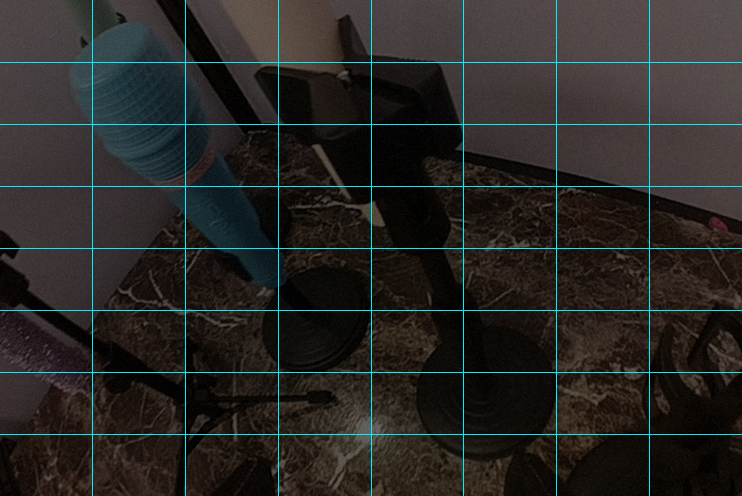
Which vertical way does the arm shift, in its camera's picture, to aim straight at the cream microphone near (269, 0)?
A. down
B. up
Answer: B.
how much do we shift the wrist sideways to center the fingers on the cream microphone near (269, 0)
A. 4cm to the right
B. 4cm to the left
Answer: B.
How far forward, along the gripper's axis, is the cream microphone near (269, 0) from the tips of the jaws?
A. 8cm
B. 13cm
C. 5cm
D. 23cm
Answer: A.
